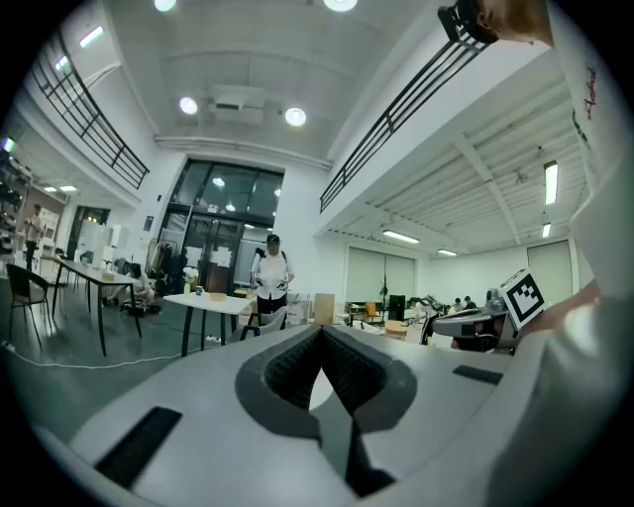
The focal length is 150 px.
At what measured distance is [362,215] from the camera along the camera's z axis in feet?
10.853

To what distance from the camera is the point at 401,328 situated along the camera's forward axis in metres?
2.971

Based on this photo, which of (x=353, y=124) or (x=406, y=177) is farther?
(x=353, y=124)

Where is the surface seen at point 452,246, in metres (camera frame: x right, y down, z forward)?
(4.278, -0.147, 3.904)

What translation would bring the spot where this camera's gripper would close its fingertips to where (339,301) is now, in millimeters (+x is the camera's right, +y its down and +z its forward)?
(581, 1488, 4248)

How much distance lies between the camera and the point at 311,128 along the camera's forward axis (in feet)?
12.543

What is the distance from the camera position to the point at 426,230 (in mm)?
3371

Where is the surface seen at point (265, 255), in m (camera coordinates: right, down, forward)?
(-0.753, 0.075, 2.024)

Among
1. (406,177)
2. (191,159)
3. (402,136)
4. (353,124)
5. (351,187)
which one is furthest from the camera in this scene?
(191,159)

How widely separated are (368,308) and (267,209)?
14.610 feet

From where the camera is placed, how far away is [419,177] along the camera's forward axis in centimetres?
183.9

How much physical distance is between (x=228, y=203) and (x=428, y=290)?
826.6 cm

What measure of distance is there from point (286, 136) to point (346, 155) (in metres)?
2.224

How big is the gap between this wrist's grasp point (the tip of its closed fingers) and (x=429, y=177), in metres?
2.560

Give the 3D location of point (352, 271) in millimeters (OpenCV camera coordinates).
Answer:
(1046, 686, 4735)

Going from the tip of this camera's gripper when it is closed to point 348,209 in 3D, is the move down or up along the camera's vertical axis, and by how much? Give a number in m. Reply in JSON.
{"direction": "up", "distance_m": 0.811}

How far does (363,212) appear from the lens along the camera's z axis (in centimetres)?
277.9

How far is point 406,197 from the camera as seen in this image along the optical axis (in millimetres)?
2380

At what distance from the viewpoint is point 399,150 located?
139.5 centimetres

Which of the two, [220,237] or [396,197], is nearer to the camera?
[396,197]

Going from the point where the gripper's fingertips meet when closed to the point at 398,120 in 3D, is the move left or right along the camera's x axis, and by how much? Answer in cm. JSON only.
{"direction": "right", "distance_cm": 112.1}

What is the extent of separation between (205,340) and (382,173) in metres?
3.278

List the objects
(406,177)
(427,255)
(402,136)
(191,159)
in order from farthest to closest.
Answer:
(427,255) > (191,159) > (406,177) > (402,136)

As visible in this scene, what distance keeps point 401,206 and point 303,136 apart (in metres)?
3.798

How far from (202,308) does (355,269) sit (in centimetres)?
434.5

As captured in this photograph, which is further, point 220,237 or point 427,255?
point 427,255

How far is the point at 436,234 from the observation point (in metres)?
3.528
